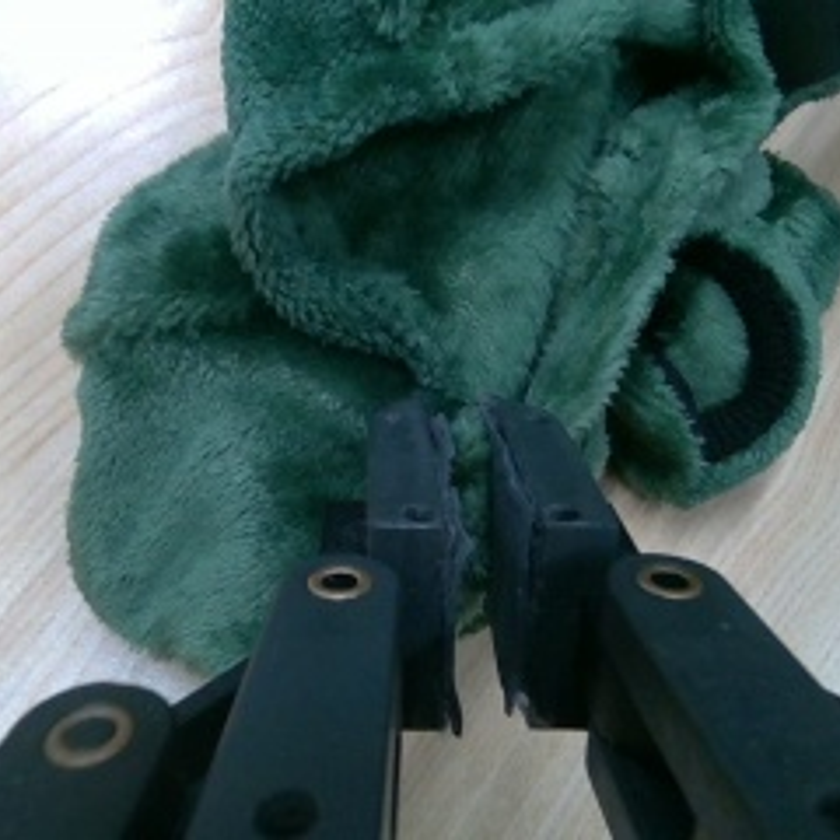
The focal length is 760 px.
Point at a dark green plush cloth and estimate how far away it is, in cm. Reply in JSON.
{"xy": [488, 215], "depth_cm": 12.9}
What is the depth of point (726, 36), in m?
0.125
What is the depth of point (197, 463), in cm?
12.3
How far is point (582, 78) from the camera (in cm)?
12.7
